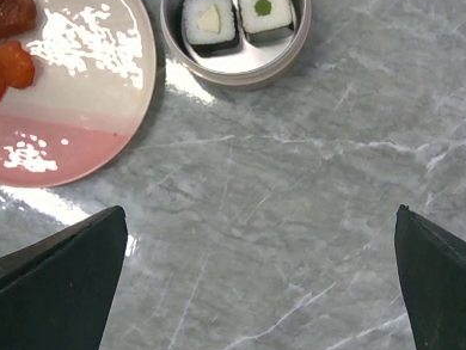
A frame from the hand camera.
On which side, left or right, of the fingers is the plate at 51,133? Answer: left
After a 14 cm push forward along its pointing axis, is the end effector still shy of the plate at 51,133? Return a boolean. Answer: True
